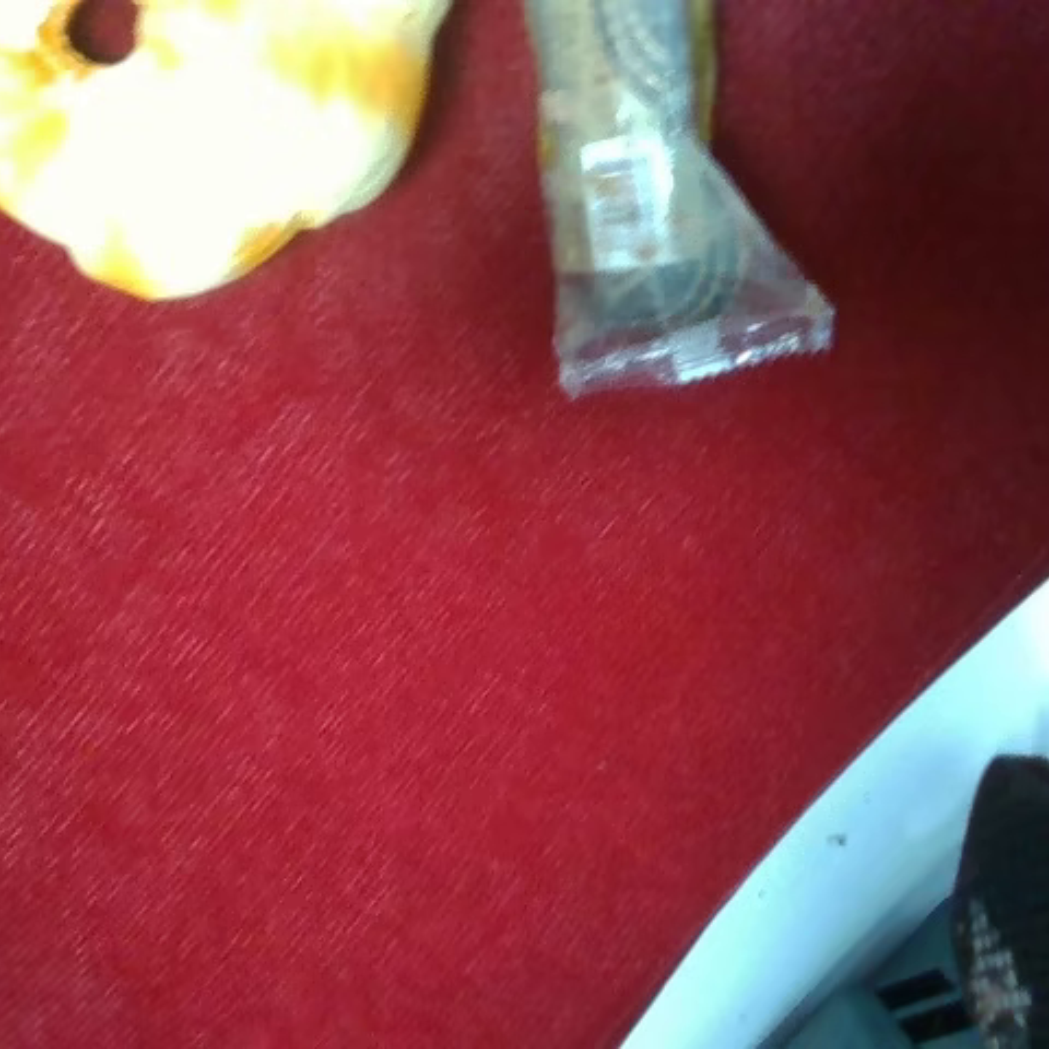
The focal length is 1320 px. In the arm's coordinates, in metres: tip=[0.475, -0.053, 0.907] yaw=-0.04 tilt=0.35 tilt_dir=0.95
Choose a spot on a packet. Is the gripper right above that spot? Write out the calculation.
Packet: at (678, 293)
Where the gripper would land: (254, 583)
Gap right in the picture ~ 0.083 m
Gap up in the picture ~ 0.061 m
Picture right, in the arm's axes = (cos(yaw), sin(yaw)) = (cos(-0.04), sin(-0.04)) = (0.999, -0.040)
Picture up, in the arm's axes = (-sin(yaw), cos(yaw)) = (0.040, 0.999)
Move = gap right * picture right + gap up * picture up = 0.083 * (0.999, -0.040) + 0.061 * (0.040, 0.999) = (0.085, 0.058) m
Target = tip + move = (0.475, -0.053) + (0.085, 0.058) = (0.560, 0.005) m
Distance to move = sqrt(0.085**2 + 0.058**2) = 0.103 m
Lined up (within 0.02 m)? 0.103 >= 0.02, so no
